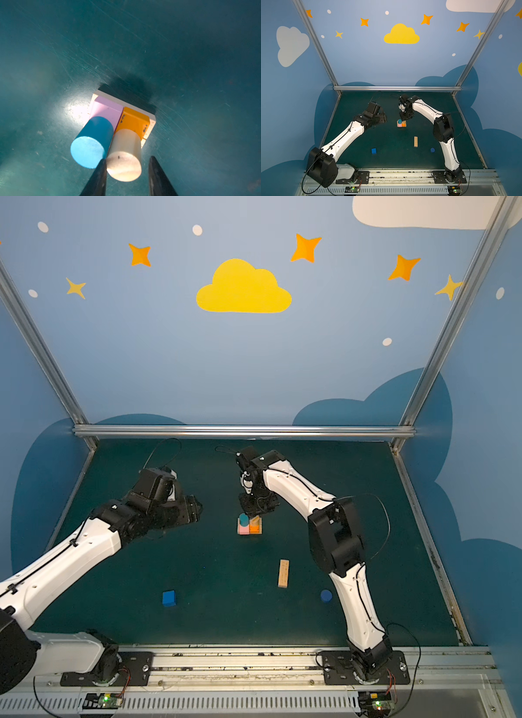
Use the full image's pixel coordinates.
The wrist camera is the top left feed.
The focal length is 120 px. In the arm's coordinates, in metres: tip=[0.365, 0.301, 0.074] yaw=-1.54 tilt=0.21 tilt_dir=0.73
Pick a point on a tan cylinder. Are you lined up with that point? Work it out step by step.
Tan cylinder: pixel (124, 155)
Where the gripper would land: (123, 164)
Offset right in the picture ≈ 0.001 m
Offset up in the picture ≈ 0.009 m
Picture right, in the arm's axes = (cos(yaw), sin(yaw)) = (cos(-1.54), sin(-1.54)) = (0.031, -1.000)
Picture up, in the arm's axes = (-sin(yaw), cos(yaw)) = (1.000, 0.031)
Move = offset right · picture right + offset up · picture up = 0.001 · (0.031, -1.000) + 0.009 · (1.000, 0.031) = (0.009, -0.001) m
New position = tip + move = (0.365, 0.301) + (0.009, -0.001) = (0.374, 0.300) m
Distance to move = √(0.009² + (-0.001)²) = 0.009 m
Lined up (within 0.02 m)? 0.009 < 0.02, so yes
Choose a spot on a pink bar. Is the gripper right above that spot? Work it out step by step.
Pink bar: pixel (107, 107)
Where the gripper would land: (123, 164)
Offset right in the picture ≈ -0.018 m
Offset up in the picture ≈ 0.034 m
Picture right, in the arm's axes = (cos(yaw), sin(yaw)) = (cos(-1.54), sin(-1.54)) = (0.031, -1.000)
Picture up, in the arm's axes = (-sin(yaw), cos(yaw)) = (1.000, 0.031)
Move = offset right · picture right + offset up · picture up = -0.018 · (0.031, -1.000) + 0.034 · (1.000, 0.031) = (0.033, 0.019) m
New position = tip + move = (0.365, 0.301) + (0.033, 0.019) = (0.398, 0.320) m
Distance to move = √(0.033² + 0.019²) = 0.038 m
Lined up (within 0.02 m)? 0.038 ≥ 0.02, so no
